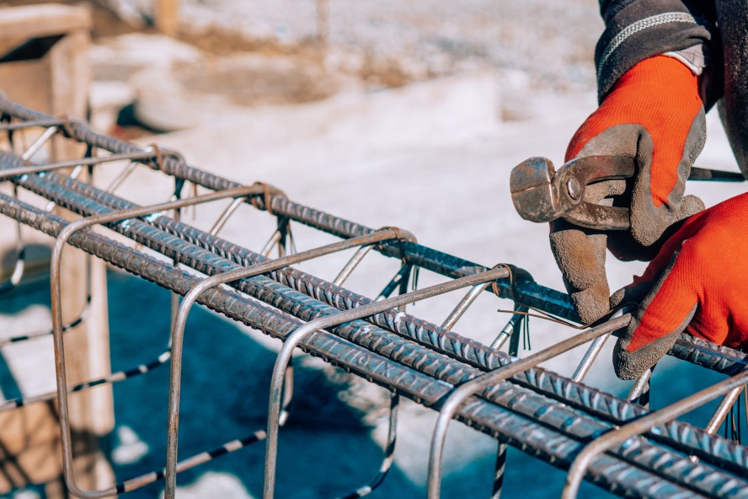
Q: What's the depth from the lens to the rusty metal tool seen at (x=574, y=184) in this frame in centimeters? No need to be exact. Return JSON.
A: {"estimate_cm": 88}
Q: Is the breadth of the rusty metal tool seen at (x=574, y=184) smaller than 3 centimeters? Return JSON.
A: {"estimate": false}
